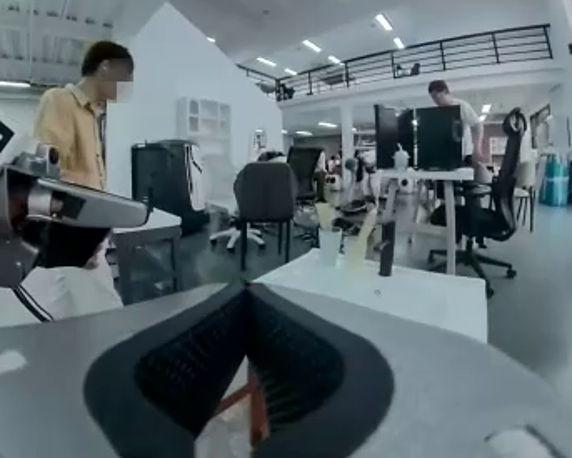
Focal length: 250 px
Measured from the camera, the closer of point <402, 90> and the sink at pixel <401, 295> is the sink at pixel <401, 295>.
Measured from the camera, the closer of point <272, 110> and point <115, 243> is point <115, 243>.
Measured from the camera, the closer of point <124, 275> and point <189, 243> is point <124, 275>.
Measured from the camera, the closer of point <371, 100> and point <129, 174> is point <129, 174>.
